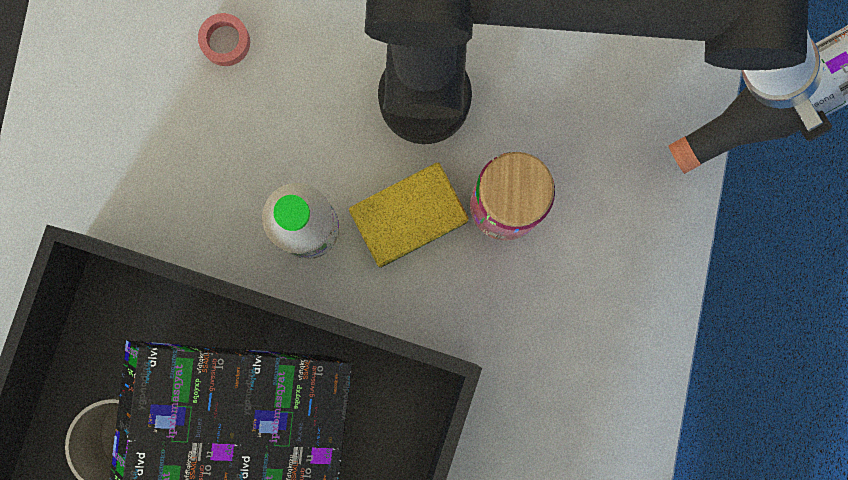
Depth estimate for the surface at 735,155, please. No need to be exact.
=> Approx. 188 cm
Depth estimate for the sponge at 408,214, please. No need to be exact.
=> Approx. 114 cm
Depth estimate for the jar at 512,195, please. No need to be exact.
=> Approx. 102 cm
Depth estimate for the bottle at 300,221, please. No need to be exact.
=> Approx. 101 cm
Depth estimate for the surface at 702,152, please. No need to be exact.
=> Approx. 107 cm
